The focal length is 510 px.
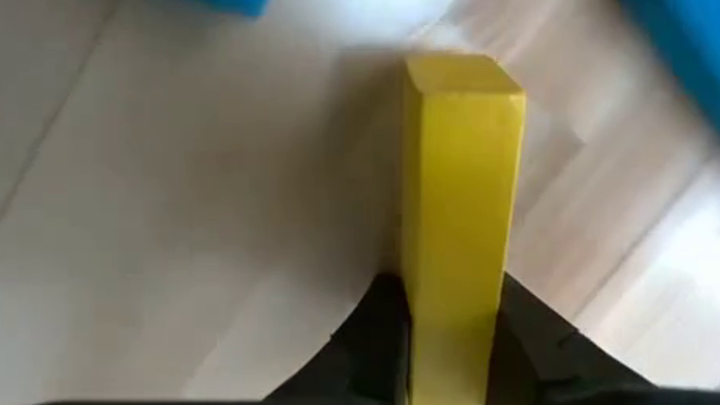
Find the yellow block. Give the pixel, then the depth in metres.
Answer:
(457,241), 0.076 metres

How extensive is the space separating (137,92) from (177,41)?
10mm

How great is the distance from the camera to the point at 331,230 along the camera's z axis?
0.337ft

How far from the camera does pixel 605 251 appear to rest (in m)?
0.12

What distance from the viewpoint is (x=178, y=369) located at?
10.6cm

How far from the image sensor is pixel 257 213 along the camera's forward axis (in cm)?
9.7

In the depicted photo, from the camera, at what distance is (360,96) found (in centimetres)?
9.3

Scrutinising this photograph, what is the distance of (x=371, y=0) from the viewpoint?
0.09m

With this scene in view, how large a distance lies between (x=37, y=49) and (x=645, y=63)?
0.11 m

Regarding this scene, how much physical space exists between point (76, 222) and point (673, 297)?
0.15m

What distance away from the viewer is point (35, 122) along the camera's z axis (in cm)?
8.1

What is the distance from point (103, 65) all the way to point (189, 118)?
0.01 metres

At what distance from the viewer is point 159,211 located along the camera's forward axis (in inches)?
3.62

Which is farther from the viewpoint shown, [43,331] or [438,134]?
[43,331]

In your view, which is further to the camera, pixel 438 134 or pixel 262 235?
pixel 262 235

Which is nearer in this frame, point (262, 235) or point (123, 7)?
point (123, 7)

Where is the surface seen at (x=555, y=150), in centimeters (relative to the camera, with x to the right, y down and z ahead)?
(4.2, -1.1, 10.9)

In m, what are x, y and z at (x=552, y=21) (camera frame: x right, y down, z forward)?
(0.037, -0.035, 0.097)
